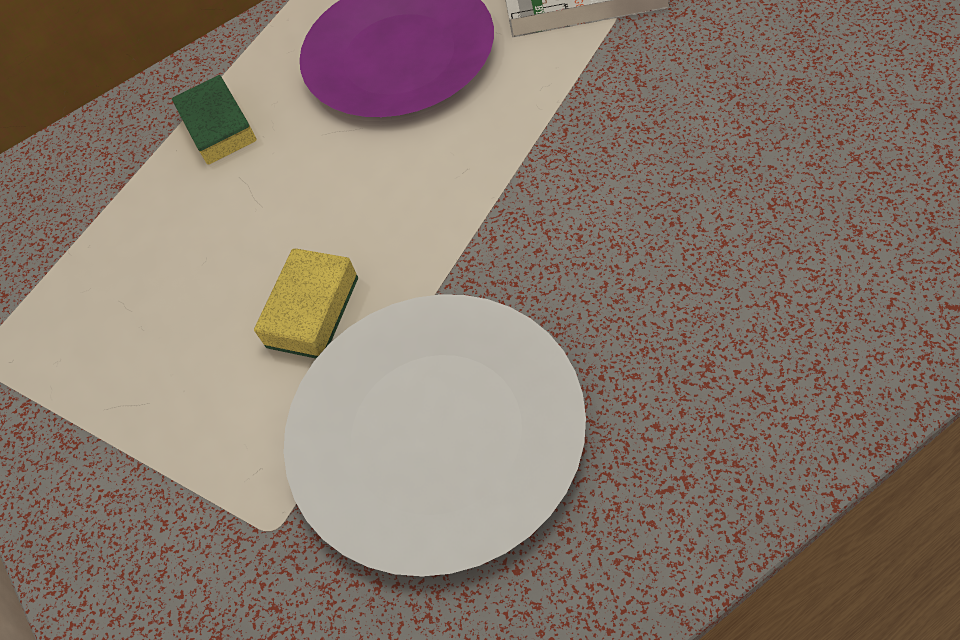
Question: If you stretched a string from the plate near 394,53 straight to the sponge near 306,303, how long would it be in inches?
Answer: 14.5 inches.

Question: In this picture, how far from the camera is the sponge near 306,303 in inches?
Answer: 34.4 inches.

Question: For this image, determine the depth of the plate near 394,53. Answer in inches.
Answer: 42.6 inches.

Question: Report the depth value at the point at 871,554. Answer in inches.
Answer: 60.8 inches.

